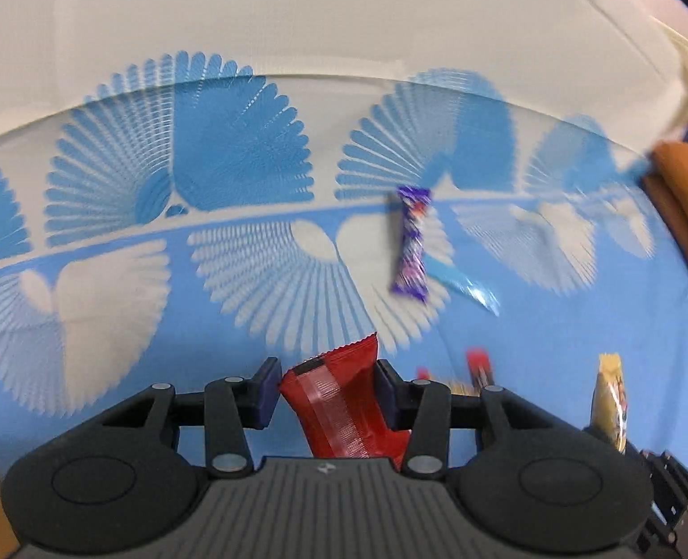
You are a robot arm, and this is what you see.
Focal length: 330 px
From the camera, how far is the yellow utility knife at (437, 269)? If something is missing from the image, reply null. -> null
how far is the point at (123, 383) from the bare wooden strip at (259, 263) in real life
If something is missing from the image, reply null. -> null
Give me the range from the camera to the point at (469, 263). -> 33.9 cm.
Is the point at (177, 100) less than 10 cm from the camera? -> No.
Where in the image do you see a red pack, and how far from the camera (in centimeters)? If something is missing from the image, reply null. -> (339, 407), 14.1 cm
